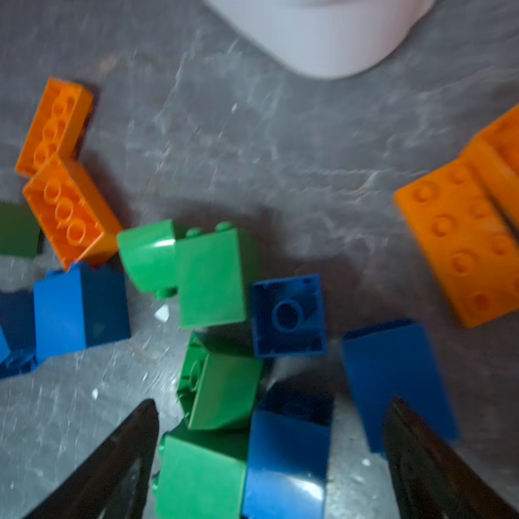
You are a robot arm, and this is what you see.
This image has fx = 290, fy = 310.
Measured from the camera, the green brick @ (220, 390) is 130 mm away.
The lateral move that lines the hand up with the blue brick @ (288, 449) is 10 mm right.
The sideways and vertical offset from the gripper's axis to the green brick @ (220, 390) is 19 mm left and 23 mm down.
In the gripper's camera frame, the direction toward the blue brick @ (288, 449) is down.
